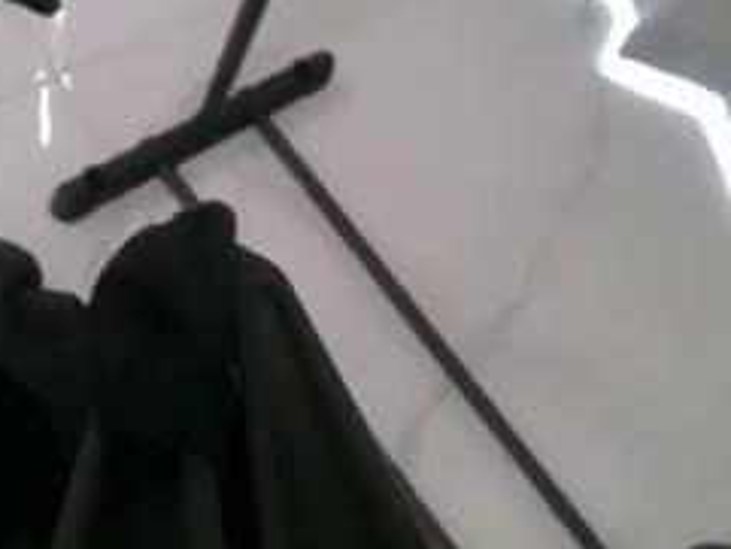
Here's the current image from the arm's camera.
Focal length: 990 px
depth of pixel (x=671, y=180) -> 136.3 cm
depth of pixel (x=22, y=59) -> 112.6 cm
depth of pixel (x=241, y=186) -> 117.1 cm
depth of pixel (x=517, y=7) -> 140.0 cm
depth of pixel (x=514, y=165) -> 131.4 cm
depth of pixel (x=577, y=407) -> 121.6 cm
